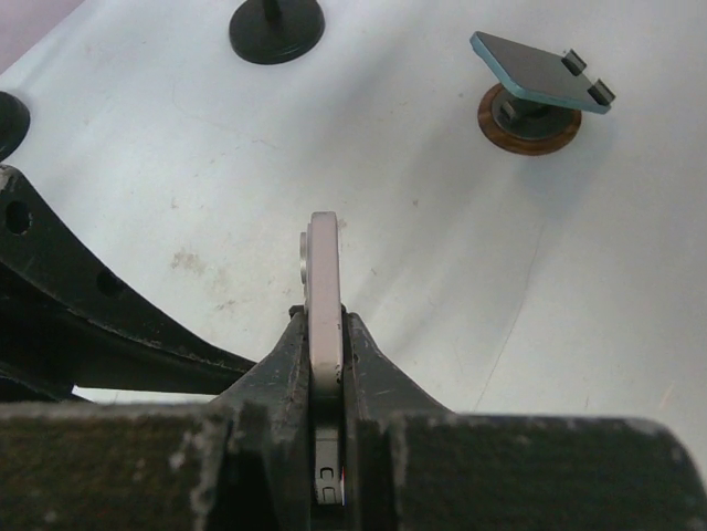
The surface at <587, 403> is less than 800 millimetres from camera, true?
Yes.
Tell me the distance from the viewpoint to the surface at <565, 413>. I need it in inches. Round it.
14 inches.
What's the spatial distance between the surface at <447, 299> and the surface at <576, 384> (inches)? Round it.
4 inches.
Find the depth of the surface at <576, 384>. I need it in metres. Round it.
0.36 metres.
